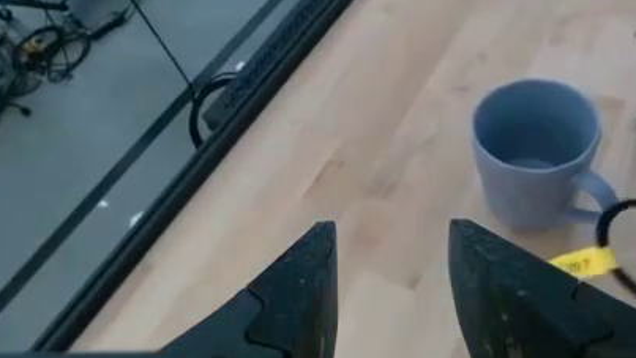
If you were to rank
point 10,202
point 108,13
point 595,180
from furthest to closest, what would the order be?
point 108,13, point 10,202, point 595,180

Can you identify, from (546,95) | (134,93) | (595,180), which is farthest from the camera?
(134,93)

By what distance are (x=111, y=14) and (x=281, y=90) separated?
2.430 meters

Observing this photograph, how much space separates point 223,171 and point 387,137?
0.179 metres

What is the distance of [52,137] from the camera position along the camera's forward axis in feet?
7.208

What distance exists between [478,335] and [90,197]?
201.3 cm

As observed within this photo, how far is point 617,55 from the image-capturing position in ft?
1.611

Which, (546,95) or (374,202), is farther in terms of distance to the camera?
(374,202)

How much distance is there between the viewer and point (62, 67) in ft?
8.229

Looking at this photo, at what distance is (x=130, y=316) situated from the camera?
0.480 m

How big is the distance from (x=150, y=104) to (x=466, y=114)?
1.859 m

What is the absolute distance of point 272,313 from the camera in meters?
0.068

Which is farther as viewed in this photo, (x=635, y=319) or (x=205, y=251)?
(x=205, y=251)

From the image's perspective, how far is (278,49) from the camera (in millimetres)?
639

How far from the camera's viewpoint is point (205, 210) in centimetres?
52.8

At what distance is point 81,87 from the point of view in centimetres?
235.5

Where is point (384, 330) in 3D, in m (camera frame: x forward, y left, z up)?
(0.405, -0.052, -0.118)

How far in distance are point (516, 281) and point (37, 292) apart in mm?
1933

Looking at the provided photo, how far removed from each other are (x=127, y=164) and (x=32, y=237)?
0.407 metres

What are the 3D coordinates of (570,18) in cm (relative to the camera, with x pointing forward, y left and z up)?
(53.8, -27.8, 17.7)

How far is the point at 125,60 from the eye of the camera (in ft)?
7.838

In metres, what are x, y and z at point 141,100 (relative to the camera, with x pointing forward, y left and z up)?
(2.176, 0.745, 0.336)

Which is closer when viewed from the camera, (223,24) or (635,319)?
(635,319)
